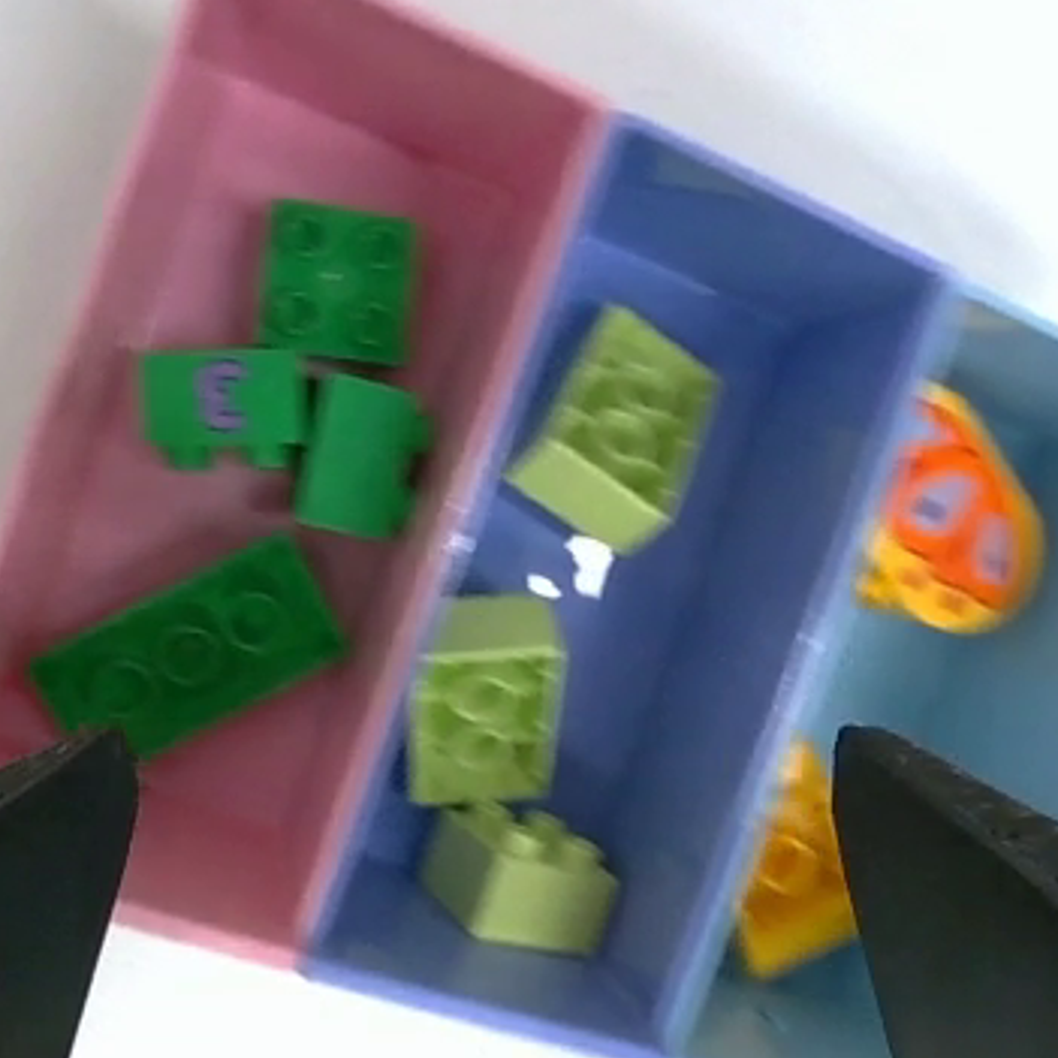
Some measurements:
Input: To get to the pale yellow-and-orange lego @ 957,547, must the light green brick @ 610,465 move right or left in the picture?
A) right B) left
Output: A
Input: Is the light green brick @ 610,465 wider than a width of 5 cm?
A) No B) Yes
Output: A
